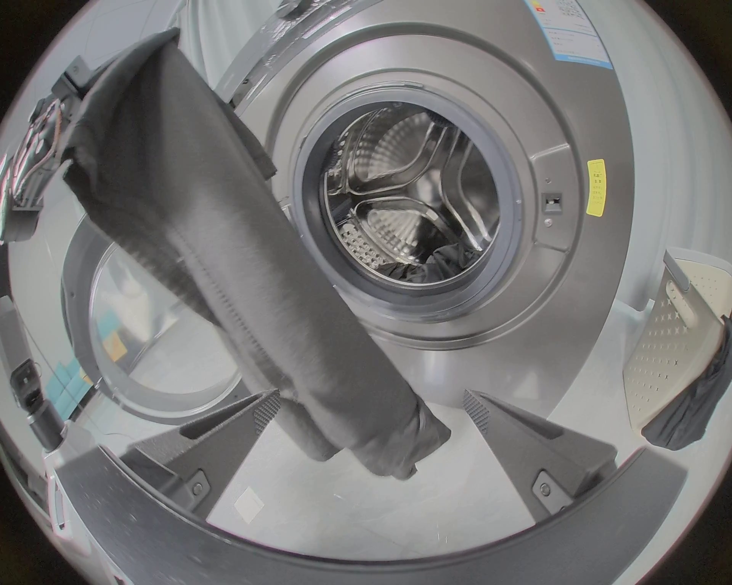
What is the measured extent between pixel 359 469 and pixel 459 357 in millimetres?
362

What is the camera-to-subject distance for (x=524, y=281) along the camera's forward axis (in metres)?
0.197

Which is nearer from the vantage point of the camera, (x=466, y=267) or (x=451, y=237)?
(x=466, y=267)

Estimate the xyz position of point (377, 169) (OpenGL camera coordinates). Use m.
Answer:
(0.030, 0.335, -0.487)

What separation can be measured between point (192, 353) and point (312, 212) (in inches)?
12.88

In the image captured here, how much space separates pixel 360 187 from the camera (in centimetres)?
54.2

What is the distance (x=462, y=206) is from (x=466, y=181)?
0.059 m

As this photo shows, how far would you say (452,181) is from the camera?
0.403 meters

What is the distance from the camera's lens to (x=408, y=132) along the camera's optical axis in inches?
15.32

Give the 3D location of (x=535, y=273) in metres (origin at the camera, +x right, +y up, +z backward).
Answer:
(0.195, 0.022, -0.185)

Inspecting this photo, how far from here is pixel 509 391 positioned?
29.9 cm

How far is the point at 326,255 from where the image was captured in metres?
0.355

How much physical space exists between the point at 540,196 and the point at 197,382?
1.832 ft

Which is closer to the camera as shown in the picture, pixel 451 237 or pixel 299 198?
pixel 299 198

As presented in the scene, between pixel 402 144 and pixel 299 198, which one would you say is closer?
pixel 299 198

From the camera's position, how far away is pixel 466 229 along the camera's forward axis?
45.1 centimetres

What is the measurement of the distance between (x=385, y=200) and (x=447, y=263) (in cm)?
27.3

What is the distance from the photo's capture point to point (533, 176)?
139 millimetres

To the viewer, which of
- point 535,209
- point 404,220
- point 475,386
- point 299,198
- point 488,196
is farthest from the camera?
point 404,220

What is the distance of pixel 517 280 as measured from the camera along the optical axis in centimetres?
20.1

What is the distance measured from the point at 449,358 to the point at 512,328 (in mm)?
125

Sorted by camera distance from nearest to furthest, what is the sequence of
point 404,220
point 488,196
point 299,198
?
point 299,198, point 488,196, point 404,220

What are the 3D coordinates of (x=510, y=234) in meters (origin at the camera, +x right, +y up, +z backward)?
(0.155, 0.062, -0.180)
